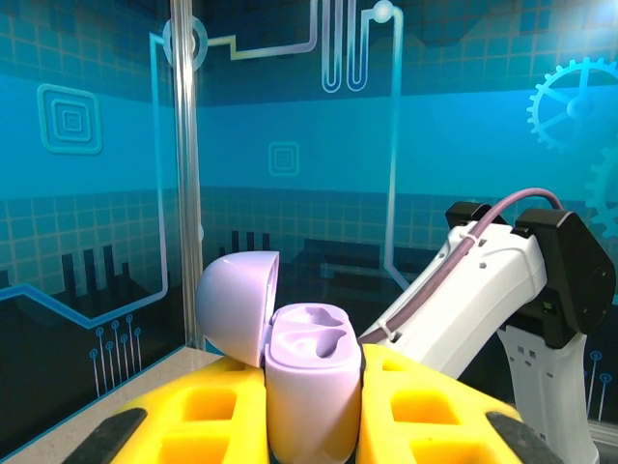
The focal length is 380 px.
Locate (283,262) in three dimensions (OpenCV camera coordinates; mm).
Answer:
(-60, 73, 884)

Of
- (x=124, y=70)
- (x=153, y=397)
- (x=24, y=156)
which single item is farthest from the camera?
(x=124, y=70)

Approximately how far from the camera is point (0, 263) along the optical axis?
1.915 feet

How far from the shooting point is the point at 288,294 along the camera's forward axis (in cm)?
89.3

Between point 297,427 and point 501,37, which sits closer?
point 297,427

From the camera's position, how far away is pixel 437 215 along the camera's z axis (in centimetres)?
73.5

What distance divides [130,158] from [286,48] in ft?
1.319

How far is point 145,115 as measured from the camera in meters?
0.817

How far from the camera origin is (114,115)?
74.8 centimetres

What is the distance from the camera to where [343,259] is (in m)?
0.826

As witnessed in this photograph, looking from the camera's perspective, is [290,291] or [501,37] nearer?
[501,37]

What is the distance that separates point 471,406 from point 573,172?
72.7cm

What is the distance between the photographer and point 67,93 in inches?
25.89

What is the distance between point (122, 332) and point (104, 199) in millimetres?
287

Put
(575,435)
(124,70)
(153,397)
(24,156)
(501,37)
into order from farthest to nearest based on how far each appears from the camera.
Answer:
1. (124,70)
2. (501,37)
3. (24,156)
4. (575,435)
5. (153,397)

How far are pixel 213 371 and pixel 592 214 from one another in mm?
758

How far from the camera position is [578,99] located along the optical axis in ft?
2.031

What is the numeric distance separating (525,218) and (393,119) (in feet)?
1.716

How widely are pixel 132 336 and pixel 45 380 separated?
0.617 ft

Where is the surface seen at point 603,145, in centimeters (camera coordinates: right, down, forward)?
(49.0, -14.2, 61.7)

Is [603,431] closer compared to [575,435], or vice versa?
[575,435]

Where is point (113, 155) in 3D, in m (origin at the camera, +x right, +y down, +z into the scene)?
(-0.394, -0.154, 0.753)

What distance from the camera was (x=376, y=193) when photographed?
77.4 cm
